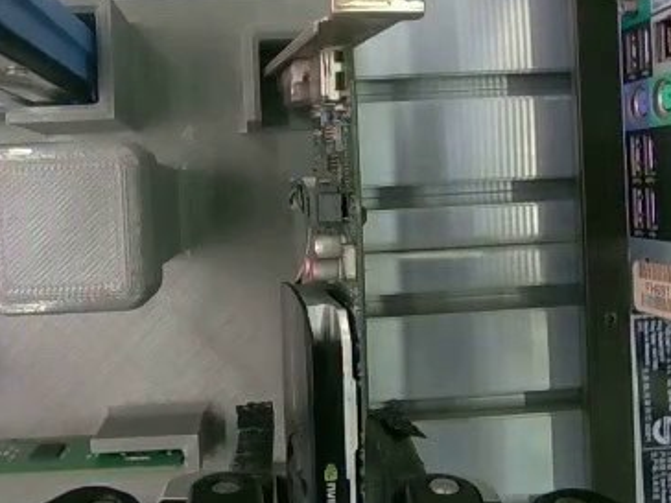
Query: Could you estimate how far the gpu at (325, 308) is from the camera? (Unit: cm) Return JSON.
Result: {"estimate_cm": 15.0}
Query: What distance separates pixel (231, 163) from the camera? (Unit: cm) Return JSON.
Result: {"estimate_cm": 26.1}
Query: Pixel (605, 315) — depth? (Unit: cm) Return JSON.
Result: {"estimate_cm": 26.8}
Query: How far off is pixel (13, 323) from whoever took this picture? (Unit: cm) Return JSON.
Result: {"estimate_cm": 25.5}
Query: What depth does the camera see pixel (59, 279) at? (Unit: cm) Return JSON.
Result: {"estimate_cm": 11.9}
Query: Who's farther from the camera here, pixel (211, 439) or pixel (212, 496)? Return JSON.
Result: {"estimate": "pixel (211, 439)"}
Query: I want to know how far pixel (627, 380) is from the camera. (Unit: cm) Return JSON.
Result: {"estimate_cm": 27.0}
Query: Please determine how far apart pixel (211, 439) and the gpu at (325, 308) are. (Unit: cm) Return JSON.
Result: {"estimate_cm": 13.6}
